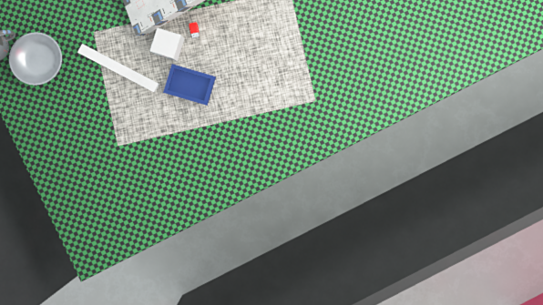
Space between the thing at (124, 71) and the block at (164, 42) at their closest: 0.050 meters
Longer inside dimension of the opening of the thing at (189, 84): 0.078 meters
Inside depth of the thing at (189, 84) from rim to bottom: 0.008 meters
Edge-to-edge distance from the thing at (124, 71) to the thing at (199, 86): 0.016 meters
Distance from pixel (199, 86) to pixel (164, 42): 0.116 meters
